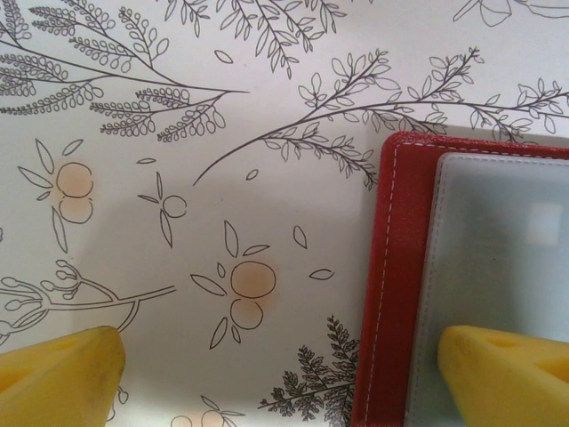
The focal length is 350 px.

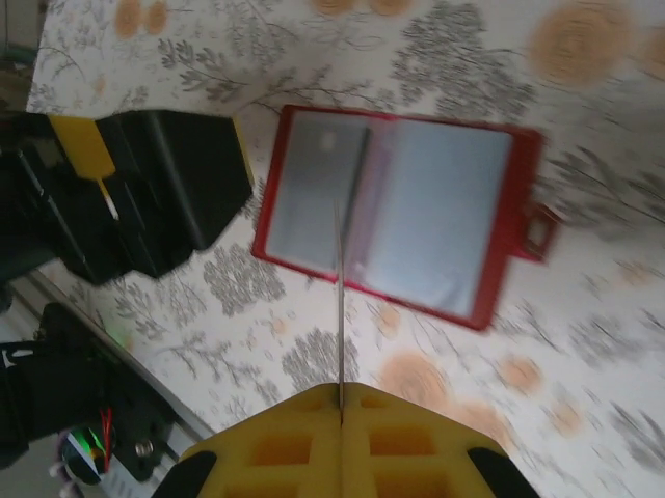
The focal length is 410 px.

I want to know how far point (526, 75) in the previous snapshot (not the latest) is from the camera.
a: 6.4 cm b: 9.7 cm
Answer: b
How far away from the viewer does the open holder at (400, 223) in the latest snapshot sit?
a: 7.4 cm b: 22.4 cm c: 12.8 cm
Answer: b
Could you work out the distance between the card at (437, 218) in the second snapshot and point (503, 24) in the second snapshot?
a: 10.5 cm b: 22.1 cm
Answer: a
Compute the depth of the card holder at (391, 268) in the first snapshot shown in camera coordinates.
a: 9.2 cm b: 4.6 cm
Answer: a
